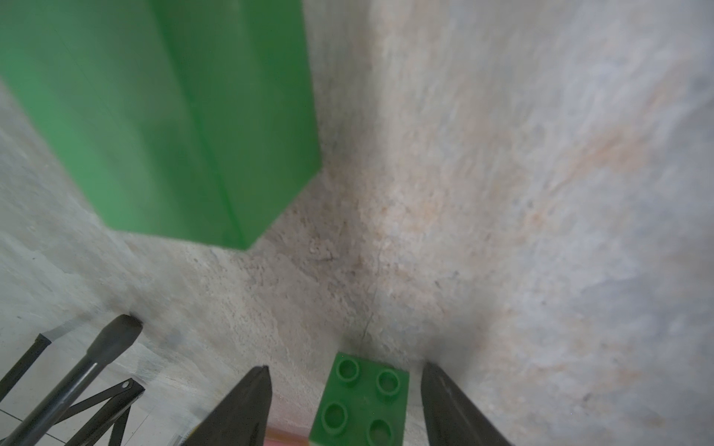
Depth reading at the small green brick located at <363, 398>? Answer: 3.4 inches
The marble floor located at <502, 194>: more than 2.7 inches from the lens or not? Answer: nope
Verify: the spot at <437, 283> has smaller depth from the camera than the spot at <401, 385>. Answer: yep
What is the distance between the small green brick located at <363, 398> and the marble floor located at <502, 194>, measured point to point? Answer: 3.0 inches
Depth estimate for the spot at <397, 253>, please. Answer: 2.6 inches
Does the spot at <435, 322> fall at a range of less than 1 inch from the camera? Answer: nope
